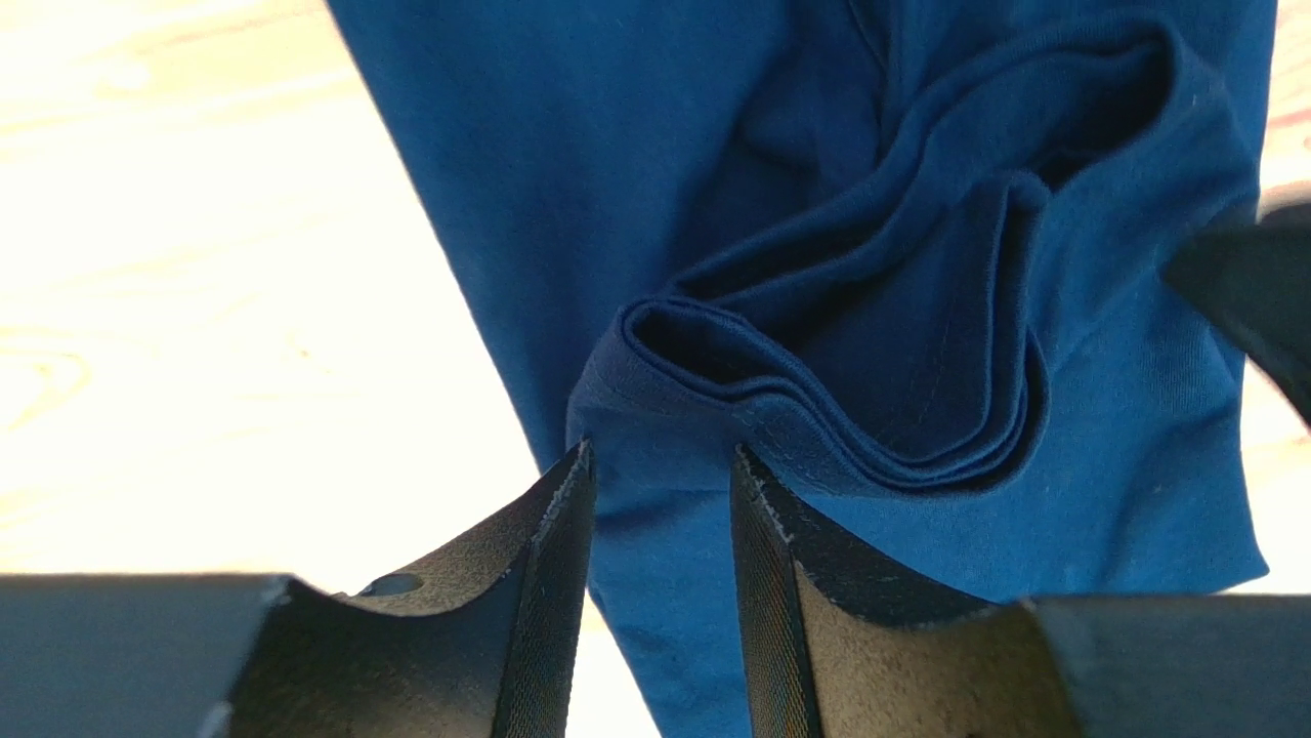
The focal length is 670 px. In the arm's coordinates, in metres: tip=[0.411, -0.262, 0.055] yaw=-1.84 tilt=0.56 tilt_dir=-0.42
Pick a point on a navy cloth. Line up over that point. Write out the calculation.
Navy cloth: pixel (812, 216)
Spot straight below the gripper: (661, 458)
Gap right in the image ≈ 0.036 m
Gap up in the image ≈ 0.051 m
Image right, in the arm's axes = (cos(yaw), sin(yaw)) = (cos(-1.84), sin(-1.84)) = (-0.266, -0.964)
Image up, in the arm's axes = (-sin(yaw), cos(yaw)) = (0.964, -0.266)
Move = gap right × image right + gap up × image up = 0.036 × (-0.266, -0.964) + 0.051 × (0.964, -0.266) = (0.040, -0.048) m
Target = tip + move = (0.411, -0.262) + (0.040, -0.048) = (0.451, -0.310) m
Distance to move = √(0.040² + (-0.048)²) = 0.062 m
Lined up already (within 0.02 m)? 0.062 ≥ 0.02, so no
